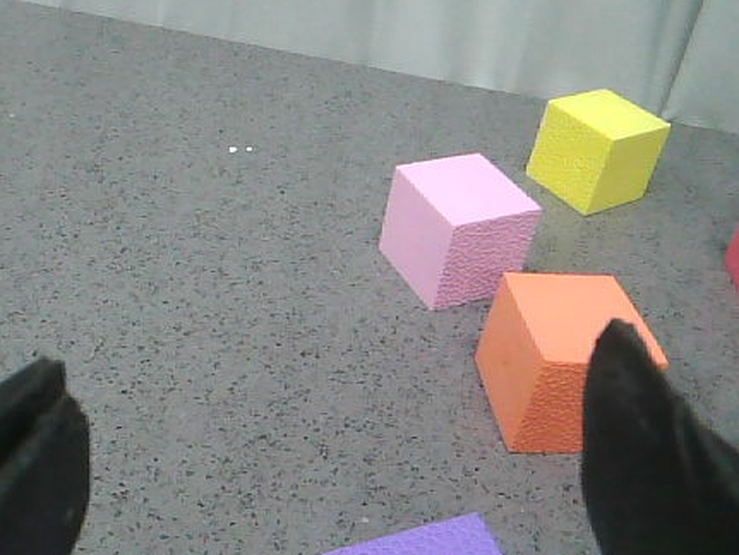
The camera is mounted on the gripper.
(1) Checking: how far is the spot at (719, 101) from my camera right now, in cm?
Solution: 70.8 centimetres
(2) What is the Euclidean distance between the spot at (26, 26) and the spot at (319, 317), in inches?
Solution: 15.7 inches
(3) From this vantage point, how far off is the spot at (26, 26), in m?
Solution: 0.665 metres
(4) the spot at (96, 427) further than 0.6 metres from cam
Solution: No
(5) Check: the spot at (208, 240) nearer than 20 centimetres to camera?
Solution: No
